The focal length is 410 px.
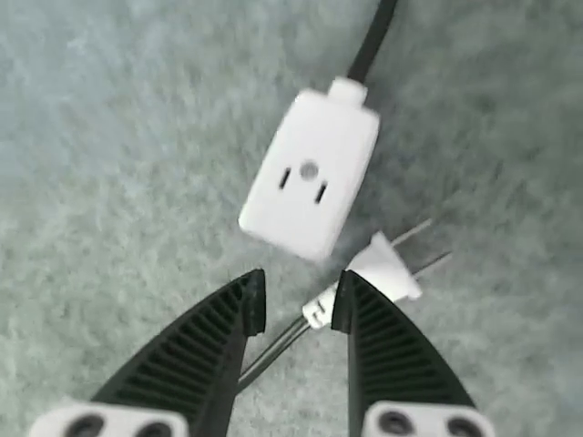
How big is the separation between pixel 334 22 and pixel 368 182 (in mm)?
57

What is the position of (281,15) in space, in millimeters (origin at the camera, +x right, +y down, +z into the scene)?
(-2, -72, 151)

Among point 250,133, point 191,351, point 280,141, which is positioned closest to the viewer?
point 191,351

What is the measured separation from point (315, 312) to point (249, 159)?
2.57 inches

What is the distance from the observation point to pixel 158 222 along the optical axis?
19.1 cm

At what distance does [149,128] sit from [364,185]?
10.3 centimetres

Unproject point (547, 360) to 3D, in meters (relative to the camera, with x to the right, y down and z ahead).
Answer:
(0.084, 0.047, 0.133)

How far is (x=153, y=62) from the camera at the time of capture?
7.13 inches

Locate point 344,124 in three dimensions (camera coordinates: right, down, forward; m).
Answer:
(0.016, -0.025, 0.115)

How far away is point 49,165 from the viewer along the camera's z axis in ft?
0.69

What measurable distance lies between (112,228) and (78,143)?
0.147 ft

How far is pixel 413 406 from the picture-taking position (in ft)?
0.25

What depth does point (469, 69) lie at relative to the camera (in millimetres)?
131

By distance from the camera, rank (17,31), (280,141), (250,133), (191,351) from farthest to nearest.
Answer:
(17,31) > (250,133) > (280,141) > (191,351)

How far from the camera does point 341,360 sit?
16.3 centimetres

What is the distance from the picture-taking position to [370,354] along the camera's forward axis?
93 millimetres

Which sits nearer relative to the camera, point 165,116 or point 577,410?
point 577,410

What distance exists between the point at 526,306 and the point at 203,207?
12.6cm

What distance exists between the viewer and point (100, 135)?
0.649ft

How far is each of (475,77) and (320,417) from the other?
14.0 centimetres

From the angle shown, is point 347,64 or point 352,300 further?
point 347,64

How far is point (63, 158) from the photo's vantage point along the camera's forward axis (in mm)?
208

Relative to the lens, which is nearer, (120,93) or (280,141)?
(280,141)
